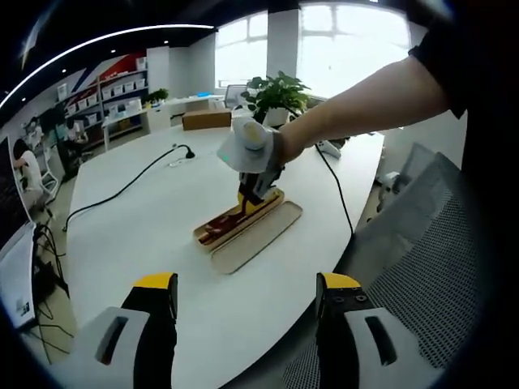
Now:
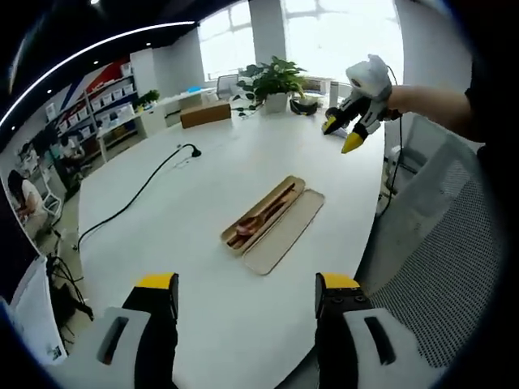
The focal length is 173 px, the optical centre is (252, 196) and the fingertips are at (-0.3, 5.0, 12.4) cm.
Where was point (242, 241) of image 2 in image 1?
[212, 239]
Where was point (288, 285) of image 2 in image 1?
[250, 288]
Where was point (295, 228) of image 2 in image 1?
[267, 235]
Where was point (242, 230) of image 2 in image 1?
[215, 230]
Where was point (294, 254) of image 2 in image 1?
[262, 259]
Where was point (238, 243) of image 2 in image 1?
[209, 241]
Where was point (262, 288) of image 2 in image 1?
[226, 286]
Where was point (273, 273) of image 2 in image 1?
[238, 274]
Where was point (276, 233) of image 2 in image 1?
[247, 237]
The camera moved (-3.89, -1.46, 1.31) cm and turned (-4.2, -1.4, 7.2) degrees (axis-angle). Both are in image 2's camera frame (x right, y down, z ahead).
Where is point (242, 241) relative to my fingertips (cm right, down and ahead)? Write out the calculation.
Match in image 1: (212, 239)
Lens distortion: small
Without the rotation = (212, 239) rotated by (4.2, 1.4, -7.2) degrees = (222, 230)
Disparity in x = 222 − 242 = -20 px
Pixels from centre = 222 − 252 = -30 px
Depth = (focal length × move right − pixels from centre × move ahead) / disparity = (173 × (-3.89) − (-30) × 1.31) / (-20) = (-672.97 − (-39.3)) / (-20) = -633.67 / (-20) = 31.7 cm
Right of the camera ≈ -2.0 cm
Down from the camera ≈ 8.5 cm
From the fingertips = (right, down, depth) − fingertips = (-2.0, 8.5, 31.7) − (-0.3, 5.0, 12.4) = (-1.7, 3.5, 19.3) cm
Would the fingertips close on that exact spot? no
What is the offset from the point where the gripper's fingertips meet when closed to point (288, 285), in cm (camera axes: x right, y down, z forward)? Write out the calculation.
Match in image 1: (250, 288)
Lens distortion: too large to triangulate
Depth by eye ≈ 24.9 cm
Right of the camera ≈ 5.8 cm
Down from the camera ≈ 14.6 cm
From the fingertips = (right, down, depth) − fingertips = (5.8, 14.6, 24.9) − (-0.3, 5.0, 12.4) = (6.1, 9.6, 12.5) cm
Would the fingertips close on that exact spot? no
